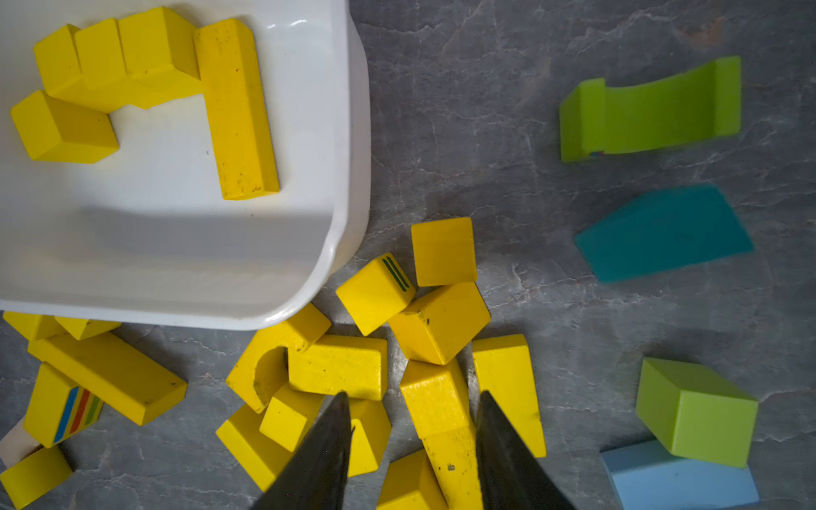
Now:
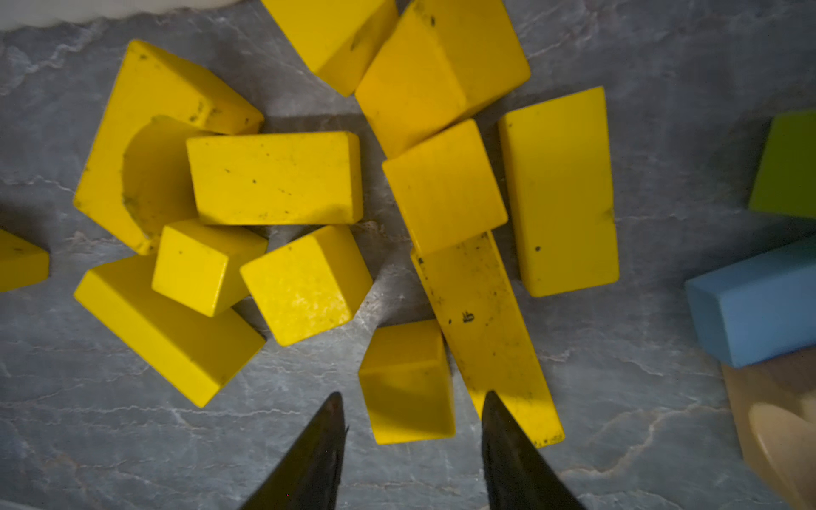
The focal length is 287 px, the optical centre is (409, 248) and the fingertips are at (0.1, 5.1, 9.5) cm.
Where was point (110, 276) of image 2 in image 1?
[237, 423]
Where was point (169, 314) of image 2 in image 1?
[265, 445]
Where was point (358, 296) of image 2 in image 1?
[382, 448]
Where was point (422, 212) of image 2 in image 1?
[420, 416]
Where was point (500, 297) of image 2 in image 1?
[471, 457]
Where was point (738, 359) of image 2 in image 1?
out of view
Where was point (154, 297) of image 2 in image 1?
[259, 435]
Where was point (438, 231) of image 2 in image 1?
[430, 427]
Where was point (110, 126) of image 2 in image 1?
[253, 347]
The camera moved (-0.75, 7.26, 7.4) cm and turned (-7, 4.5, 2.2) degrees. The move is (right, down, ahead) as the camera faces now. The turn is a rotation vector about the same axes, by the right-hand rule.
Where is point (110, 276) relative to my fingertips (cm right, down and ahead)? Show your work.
Match in image 1: (237, 423)
Lens distortion: small, but non-square pixels can throw off triangulation
Depth by eye ≈ 10.4 cm
Right of the camera = (x - centre x) * depth / focal length = (110 - 409) * 10.4 / 287 = -10.8 cm
Down from the camera = (y - centre y) * depth / focal length = (276 - 248) * 10.4 / 287 = 1.0 cm
From the fingertips = (right, down, depth) - fingertips = (-10.8, 1.0, 10.4) - (0.1, 5.1, 9.5) = (-10.9, -4.1, 0.9) cm
Between the fingers? no
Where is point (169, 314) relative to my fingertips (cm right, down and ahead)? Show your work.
Match in image 1: (265, 445)
Lens distortion: small, but non-square pixels can throw off triangulation
Depth by eye ≈ 10.8 cm
Right of the camera = (x - centre x) * depth / focal length = (169 - 409) * 10.8 / 287 = -9.0 cm
Down from the camera = (y - centre y) * depth / focal length = (314 - 248) * 10.8 / 287 = 2.5 cm
From the fingertips = (right, down, depth) - fingertips = (-9.0, 2.5, 10.8) - (0.1, 5.1, 9.5) = (-9.1, -2.6, 1.3) cm
Between the fingers? no
